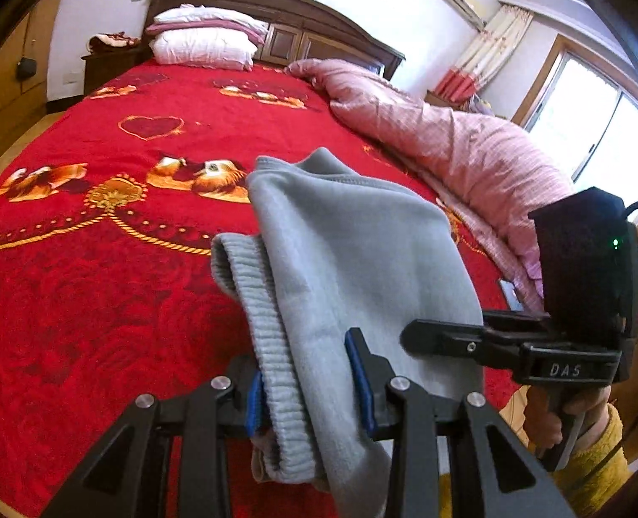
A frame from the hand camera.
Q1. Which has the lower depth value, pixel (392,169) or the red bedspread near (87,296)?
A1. The red bedspread near (87,296)

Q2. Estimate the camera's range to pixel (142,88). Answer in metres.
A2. Roughly 0.544 m

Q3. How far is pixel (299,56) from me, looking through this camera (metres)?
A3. Roughly 1.463 m

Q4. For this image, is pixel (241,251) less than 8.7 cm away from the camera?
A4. No

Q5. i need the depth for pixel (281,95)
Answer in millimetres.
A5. Roughly 802 mm

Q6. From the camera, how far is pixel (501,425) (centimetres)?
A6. Roughly 5.0 cm

